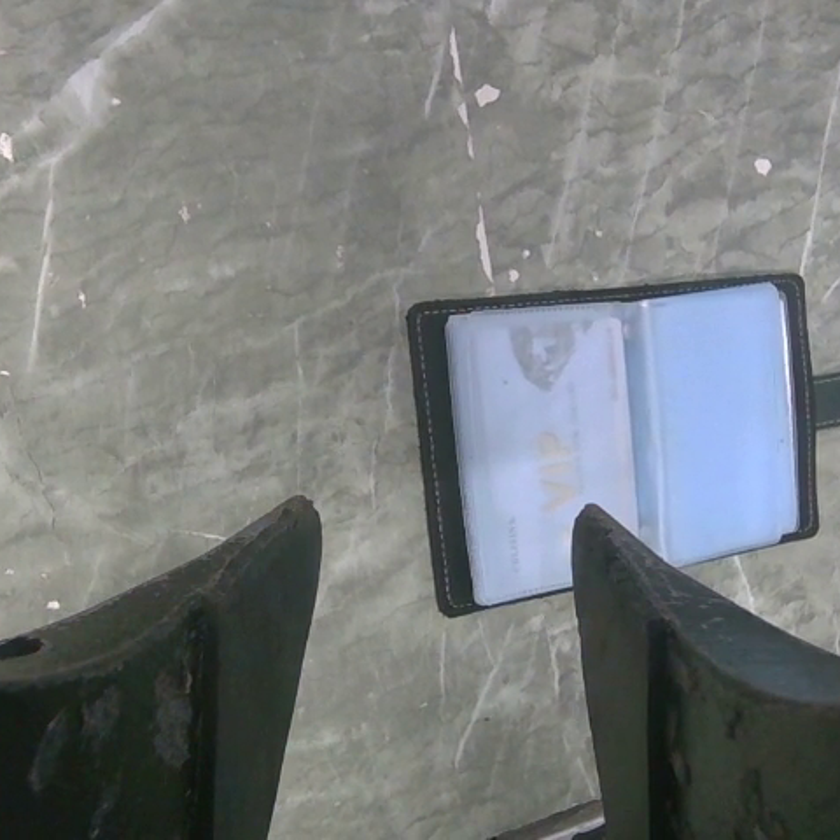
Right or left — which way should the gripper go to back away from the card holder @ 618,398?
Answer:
left
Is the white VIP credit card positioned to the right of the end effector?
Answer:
Yes.
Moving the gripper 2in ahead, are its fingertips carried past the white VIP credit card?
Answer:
No.
